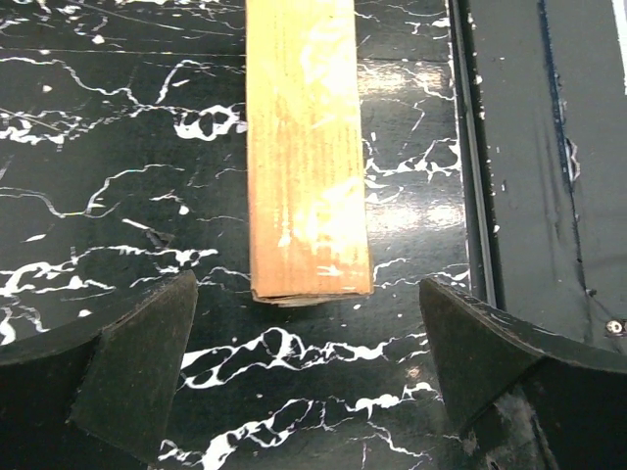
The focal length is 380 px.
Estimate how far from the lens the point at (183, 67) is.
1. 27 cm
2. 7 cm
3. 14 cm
1. 27 cm

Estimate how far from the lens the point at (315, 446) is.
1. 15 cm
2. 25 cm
2. 25 cm

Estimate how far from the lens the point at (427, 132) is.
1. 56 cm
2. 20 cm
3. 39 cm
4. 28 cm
4. 28 cm

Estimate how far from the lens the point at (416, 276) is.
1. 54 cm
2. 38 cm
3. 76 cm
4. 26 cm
4. 26 cm

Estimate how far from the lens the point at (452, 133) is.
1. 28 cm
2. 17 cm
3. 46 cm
1. 28 cm

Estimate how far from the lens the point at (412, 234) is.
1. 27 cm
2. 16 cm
1. 27 cm

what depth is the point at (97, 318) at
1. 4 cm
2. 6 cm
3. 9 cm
3. 9 cm

